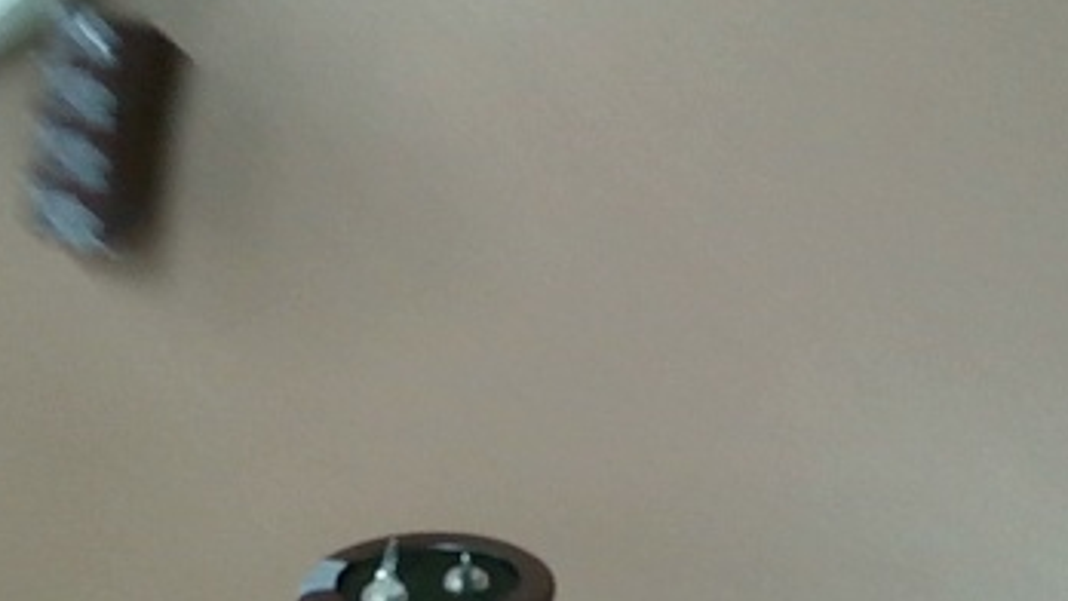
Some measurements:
Could a parallel gripper set to 0.53 inches close around the dark brown capacitor at (105, 65)?
A) No
B) Yes
Answer: A)
The dark brown capacitor at (105, 65) — real length?
A) 1.6 inches
B) 2.4 inches
Answer: B)
